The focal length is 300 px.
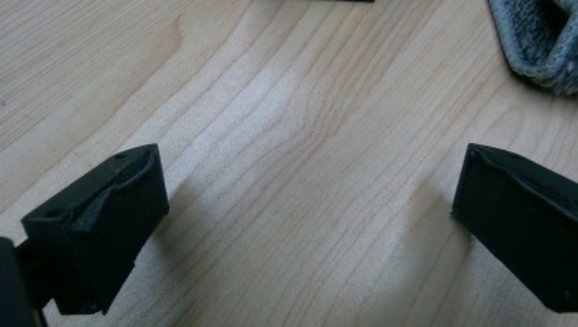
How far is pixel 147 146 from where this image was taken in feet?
0.265

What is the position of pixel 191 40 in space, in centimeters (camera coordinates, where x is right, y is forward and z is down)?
(-4.0, 12.2, -5.1)

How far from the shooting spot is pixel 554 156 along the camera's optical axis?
0.336 ft

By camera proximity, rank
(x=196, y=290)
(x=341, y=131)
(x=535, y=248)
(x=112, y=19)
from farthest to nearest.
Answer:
(x=112, y=19) → (x=341, y=131) → (x=196, y=290) → (x=535, y=248)

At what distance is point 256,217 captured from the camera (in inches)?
3.70

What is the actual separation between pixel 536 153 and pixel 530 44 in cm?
4.7

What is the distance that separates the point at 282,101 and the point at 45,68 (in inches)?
3.75

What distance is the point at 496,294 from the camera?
0.279 ft

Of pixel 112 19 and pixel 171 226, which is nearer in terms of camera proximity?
pixel 171 226

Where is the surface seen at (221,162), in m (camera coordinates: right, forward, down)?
(-0.023, 0.101, 0.000)

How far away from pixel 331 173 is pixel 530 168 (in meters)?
0.052

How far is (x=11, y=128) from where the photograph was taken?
106mm

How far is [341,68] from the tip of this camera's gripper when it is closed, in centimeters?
4.1

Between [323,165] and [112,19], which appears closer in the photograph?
[323,165]

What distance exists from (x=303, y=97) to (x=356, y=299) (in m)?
0.071

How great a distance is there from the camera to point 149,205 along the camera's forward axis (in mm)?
76

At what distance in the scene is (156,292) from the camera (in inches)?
3.38

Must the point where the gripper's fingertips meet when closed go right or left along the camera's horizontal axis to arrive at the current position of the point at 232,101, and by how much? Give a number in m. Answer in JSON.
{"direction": "left", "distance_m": 0.031}

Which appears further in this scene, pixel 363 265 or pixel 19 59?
pixel 19 59

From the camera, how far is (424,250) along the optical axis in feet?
0.296

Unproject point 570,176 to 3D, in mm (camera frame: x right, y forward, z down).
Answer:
(95, 100, 4)

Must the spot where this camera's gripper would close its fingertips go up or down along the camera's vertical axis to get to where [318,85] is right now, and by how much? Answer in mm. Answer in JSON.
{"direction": "up", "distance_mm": 32}

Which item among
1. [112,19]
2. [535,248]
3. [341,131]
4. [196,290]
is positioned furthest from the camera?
[112,19]

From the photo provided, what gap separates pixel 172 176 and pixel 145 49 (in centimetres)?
5.8

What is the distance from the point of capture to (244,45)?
0.121 m

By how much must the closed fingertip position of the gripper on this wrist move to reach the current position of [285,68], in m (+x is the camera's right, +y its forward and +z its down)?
(-0.011, 0.005, -0.039)

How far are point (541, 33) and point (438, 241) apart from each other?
98 mm
